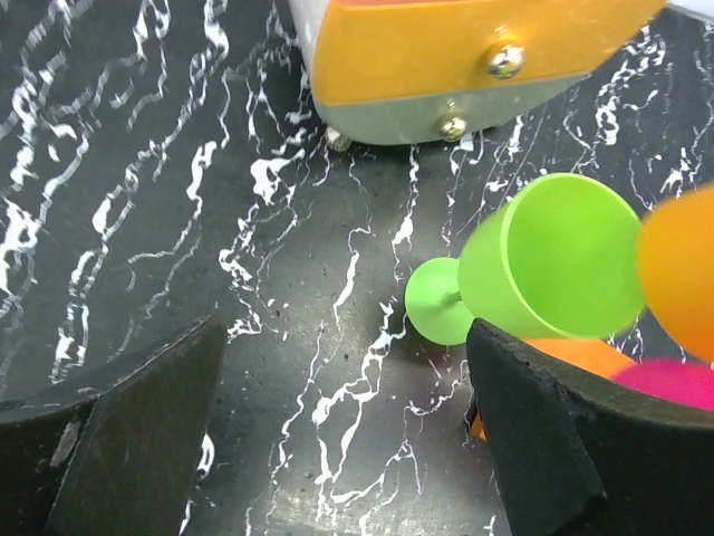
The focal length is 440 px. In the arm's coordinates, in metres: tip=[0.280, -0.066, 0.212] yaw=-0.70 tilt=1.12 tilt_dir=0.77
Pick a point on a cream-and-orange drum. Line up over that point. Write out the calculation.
Cream-and-orange drum: at (405, 72)
Going straight down, the gripper lands at: (298, 355)
Error right in the picture ≈ 0.049 m
Error up in the picture ≈ 0.162 m
Picture right, in the arm's axes = (cos(yaw), sin(yaw)) = (cos(-0.70), sin(-0.70)) = (0.765, -0.644)
Picture up, in the arm's axes = (-sin(yaw), cos(yaw)) = (0.644, 0.765)
Move = error right × picture right + error up × picture up = 0.049 × (0.765, -0.644) + 0.162 × (0.644, 0.765) = (0.142, 0.092) m
New position = tip + move = (0.280, -0.066) + (0.142, 0.092) = (0.422, 0.026) m
Distance to move = √(0.142² + 0.092²) = 0.169 m
Lined up to begin with (within 0.02 m)? 0.169 ≥ 0.02, so no
